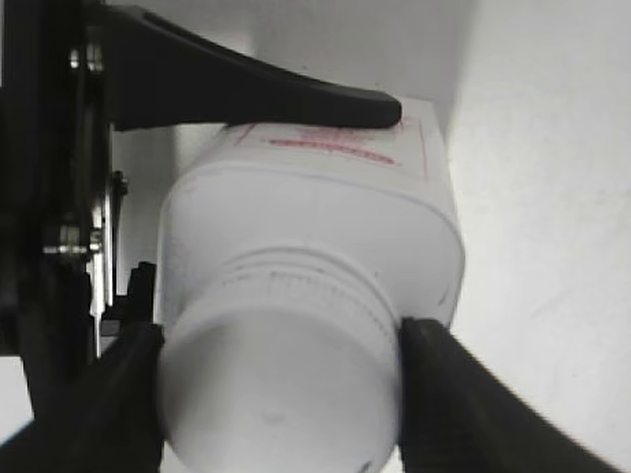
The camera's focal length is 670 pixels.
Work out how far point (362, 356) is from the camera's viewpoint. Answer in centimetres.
9.5

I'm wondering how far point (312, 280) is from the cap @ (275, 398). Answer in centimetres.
1.8

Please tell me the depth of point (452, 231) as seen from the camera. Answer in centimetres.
11.4

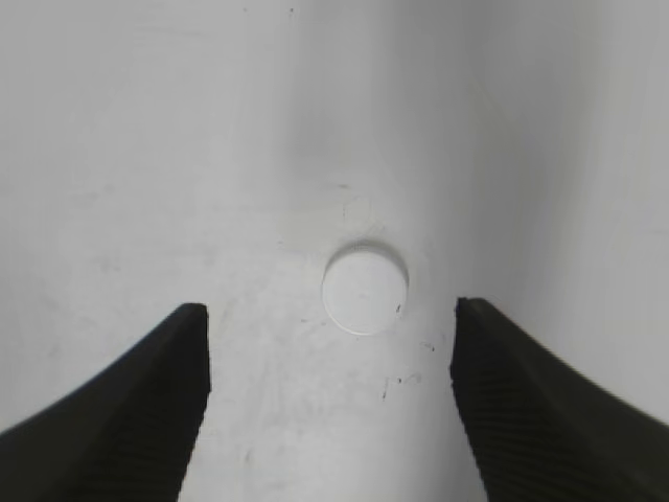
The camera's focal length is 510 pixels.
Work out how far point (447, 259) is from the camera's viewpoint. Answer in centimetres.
22.2

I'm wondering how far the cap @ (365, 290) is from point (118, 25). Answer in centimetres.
15.2

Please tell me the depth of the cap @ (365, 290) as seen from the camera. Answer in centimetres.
22.4

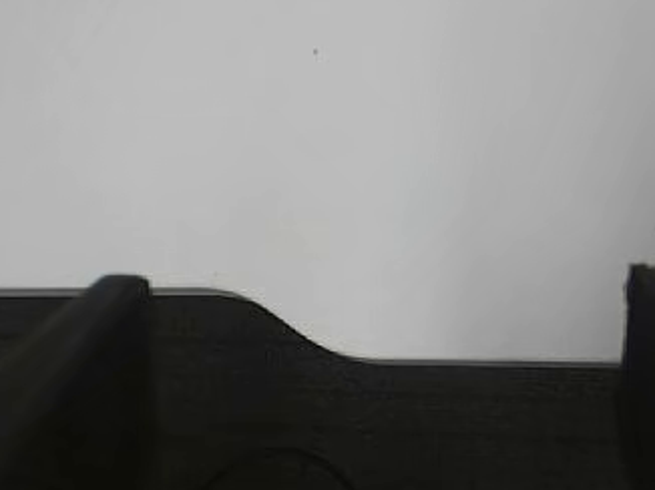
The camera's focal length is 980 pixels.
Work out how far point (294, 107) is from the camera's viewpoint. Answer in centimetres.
37.2

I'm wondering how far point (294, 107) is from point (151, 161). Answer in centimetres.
5.8

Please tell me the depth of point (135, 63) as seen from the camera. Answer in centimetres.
39.4

